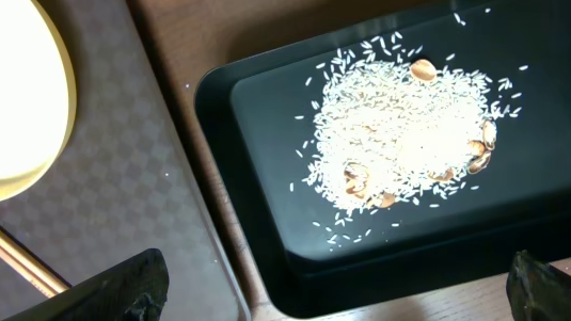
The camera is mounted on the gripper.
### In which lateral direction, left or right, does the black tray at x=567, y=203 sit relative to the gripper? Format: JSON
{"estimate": "right"}

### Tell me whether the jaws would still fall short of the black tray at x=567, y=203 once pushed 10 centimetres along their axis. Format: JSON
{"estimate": true}

